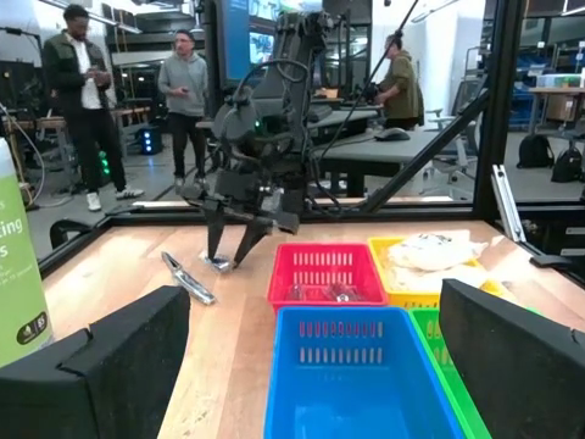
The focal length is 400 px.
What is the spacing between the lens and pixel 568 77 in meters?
3.596

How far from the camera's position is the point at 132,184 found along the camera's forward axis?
12.299ft

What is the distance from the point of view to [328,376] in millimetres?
363

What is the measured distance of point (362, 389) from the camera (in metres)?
0.345

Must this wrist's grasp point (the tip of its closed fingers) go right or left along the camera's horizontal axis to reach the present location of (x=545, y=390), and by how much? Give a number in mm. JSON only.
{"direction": "right", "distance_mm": 39}

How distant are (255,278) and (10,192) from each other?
31.3 centimetres

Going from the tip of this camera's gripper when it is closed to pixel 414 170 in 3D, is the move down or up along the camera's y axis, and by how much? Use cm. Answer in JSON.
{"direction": "up", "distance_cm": 11.3}

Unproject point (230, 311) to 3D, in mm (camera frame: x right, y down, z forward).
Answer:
(-75, 111, 474)

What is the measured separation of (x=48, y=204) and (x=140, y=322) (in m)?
3.939

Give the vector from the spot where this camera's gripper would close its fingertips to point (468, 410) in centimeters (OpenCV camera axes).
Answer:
(13.8, 13.5, 21.4)

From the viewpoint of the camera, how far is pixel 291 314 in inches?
14.24

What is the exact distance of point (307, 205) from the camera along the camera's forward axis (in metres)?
0.805

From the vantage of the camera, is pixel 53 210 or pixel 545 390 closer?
pixel 545 390

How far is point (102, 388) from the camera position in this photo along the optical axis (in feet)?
0.204

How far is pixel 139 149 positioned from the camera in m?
4.909

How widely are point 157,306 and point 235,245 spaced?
59.6 cm

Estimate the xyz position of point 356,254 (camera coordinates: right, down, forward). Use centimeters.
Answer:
(8.1, 4.5, 51.0)

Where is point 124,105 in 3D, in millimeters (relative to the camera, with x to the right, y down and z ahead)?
(-2079, -1412, 4803)

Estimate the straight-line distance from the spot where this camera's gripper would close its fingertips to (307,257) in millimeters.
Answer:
408

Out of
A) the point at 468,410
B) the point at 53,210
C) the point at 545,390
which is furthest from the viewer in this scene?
the point at 53,210

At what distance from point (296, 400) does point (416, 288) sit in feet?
0.551

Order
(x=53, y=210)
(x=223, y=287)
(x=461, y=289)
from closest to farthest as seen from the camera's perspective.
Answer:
(x=461, y=289)
(x=223, y=287)
(x=53, y=210)

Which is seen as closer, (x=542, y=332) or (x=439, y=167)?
(x=542, y=332)

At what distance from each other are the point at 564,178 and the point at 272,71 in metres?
3.748

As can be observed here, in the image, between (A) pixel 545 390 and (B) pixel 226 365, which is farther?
(B) pixel 226 365

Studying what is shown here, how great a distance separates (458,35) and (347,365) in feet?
15.114

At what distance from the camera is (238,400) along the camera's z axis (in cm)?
33.5
